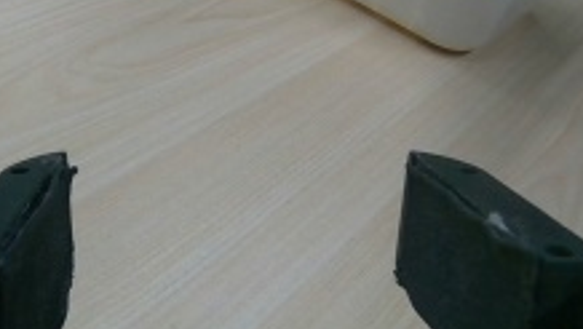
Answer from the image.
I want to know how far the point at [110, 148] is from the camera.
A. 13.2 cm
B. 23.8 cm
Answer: B
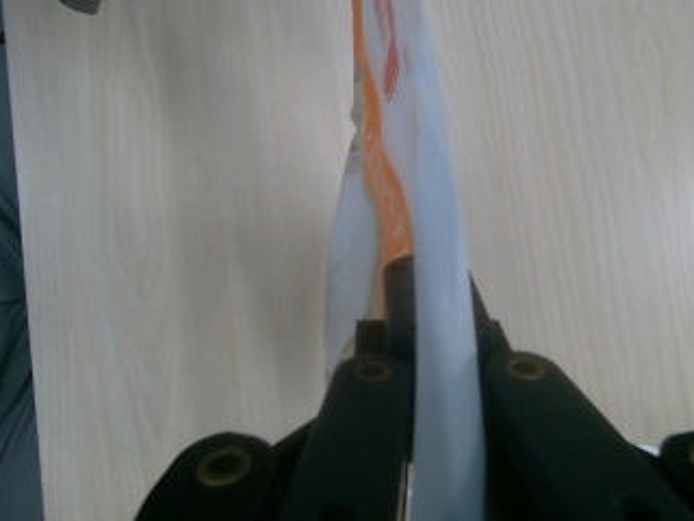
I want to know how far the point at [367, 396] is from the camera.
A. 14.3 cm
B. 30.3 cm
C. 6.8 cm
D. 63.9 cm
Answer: C
